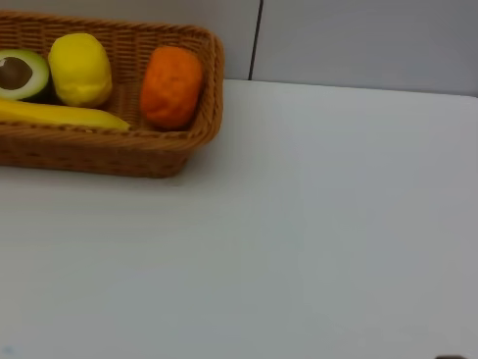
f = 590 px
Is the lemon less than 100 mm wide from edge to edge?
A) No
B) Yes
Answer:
B) Yes
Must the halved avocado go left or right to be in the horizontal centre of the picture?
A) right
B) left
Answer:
A) right
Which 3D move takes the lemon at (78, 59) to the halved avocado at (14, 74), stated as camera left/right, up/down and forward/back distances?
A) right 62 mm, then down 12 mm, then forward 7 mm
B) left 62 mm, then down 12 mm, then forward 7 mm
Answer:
B) left 62 mm, then down 12 mm, then forward 7 mm
